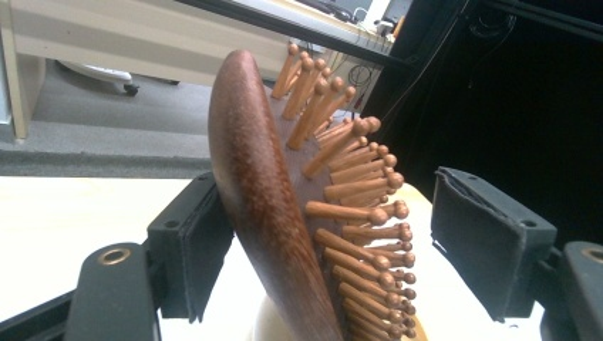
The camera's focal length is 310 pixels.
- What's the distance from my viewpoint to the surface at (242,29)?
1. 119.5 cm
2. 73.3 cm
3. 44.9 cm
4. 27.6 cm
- 1
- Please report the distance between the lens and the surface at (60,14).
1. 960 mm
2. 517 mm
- 1
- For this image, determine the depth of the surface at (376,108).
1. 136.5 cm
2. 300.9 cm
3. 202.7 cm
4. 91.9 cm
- 1
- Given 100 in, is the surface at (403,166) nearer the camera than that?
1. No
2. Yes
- 2
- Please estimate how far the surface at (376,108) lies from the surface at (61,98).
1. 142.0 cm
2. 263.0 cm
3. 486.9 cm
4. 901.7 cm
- 1
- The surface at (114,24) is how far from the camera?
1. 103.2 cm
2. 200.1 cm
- 1
